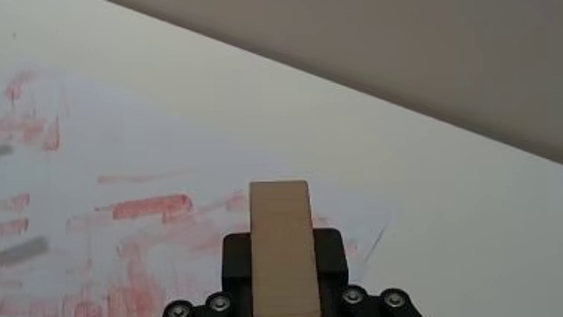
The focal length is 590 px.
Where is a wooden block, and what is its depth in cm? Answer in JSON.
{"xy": [286, 299], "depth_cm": 14.5}
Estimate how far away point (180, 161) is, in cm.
35.0
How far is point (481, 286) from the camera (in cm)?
28.6
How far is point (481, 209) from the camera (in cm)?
32.6
